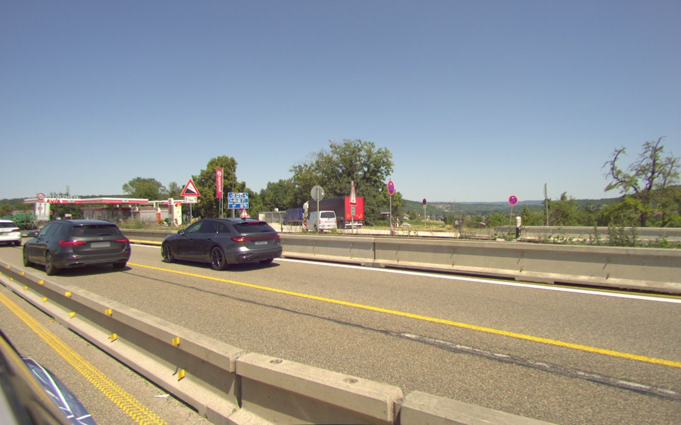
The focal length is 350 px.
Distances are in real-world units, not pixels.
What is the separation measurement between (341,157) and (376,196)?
8.87m

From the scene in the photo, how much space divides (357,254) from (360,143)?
53340 mm

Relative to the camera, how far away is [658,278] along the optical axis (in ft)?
20.8

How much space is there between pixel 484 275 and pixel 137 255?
8862mm

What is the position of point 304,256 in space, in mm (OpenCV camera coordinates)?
(-1012, 1458, 11613)

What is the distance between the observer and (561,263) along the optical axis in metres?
7.25

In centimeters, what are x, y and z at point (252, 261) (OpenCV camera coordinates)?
(-214, 126, 907)

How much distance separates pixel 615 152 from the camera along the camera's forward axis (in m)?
35.9

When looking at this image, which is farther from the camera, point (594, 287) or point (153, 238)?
point (153, 238)

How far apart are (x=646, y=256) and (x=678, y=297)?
2.56ft

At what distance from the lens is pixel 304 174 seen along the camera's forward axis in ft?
238

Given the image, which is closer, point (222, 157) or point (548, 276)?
point (548, 276)

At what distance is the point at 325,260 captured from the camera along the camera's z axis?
36.1 ft

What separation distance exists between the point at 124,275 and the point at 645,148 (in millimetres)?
45716

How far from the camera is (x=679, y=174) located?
1387 inches

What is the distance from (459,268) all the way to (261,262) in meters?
4.97

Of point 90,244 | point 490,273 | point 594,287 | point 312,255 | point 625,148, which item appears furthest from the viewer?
point 625,148

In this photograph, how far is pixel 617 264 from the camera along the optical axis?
6.71 meters

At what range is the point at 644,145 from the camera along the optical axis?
1384 inches

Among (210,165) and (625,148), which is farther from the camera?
(210,165)

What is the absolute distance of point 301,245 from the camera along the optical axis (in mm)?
11826

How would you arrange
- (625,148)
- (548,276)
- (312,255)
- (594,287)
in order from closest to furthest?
(594,287)
(548,276)
(312,255)
(625,148)

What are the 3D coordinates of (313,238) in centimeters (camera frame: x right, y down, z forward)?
(-69, 86, 1139)
